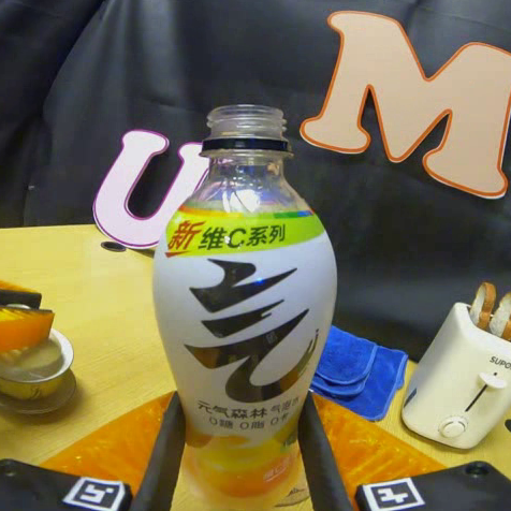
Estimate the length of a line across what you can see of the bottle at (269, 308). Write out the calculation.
Physical span ~ 5.2 cm
Edge pixels: (155, 308), (333, 308)
Apparent span = 333 - 155 = 178 px
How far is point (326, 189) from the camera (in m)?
0.582
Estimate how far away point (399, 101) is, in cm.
48.5
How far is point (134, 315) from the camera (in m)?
0.443
